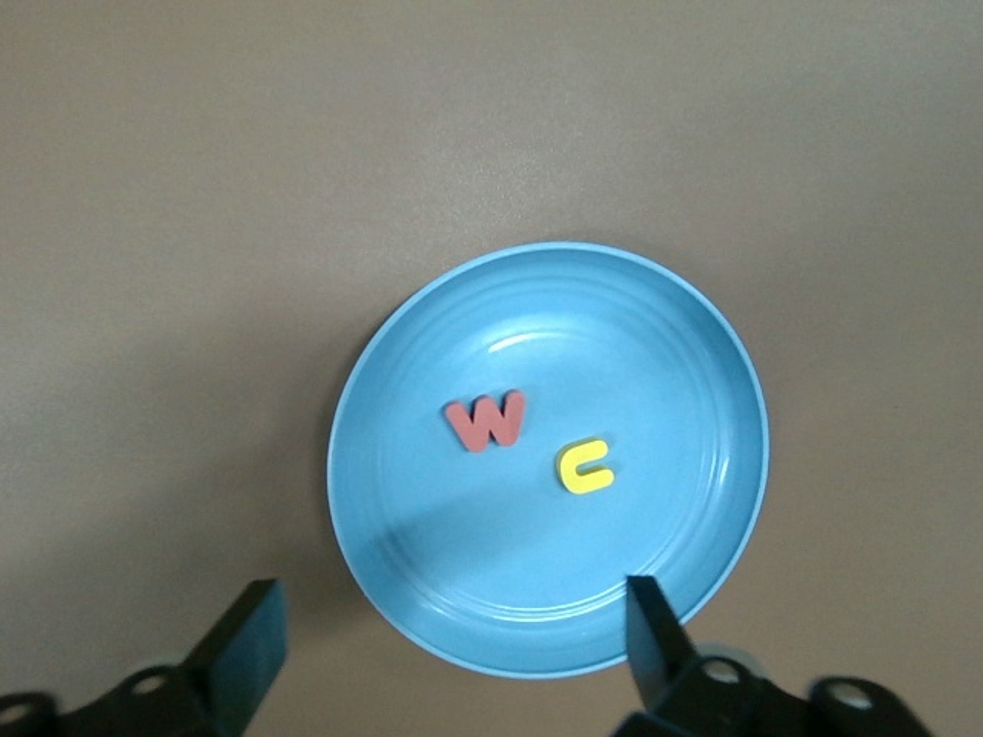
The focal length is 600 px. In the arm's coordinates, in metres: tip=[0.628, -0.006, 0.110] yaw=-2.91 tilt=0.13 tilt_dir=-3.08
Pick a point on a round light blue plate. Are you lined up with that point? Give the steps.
Round light blue plate: at (496, 567)
Going straight down, the gripper lands at: (438, 471)
Offset right in the picture ≈ 0.026 m
Offset up in the picture ≈ -0.048 m
Picture right, in the arm's axes = (cos(yaw), sin(yaw)) = (cos(-2.91), sin(-2.91)) = (-0.973, -0.230)
Picture up, in the arm's axes = (-sin(yaw), cos(yaw)) = (0.230, -0.973)
Move = offset right × picture right + offset up × picture up = 0.026 × (-0.973, -0.230) + (-0.048) × (0.230, -0.973) = (-0.036, 0.041) m
Target = tip + move = (0.628, -0.006) + (-0.036, 0.041) = (0.592, 0.035) m
Length of the move = √((-0.036)² + 0.041²) = 0.055 m
Lined up (within 0.02 m)? 0.055 ≥ 0.02, so no
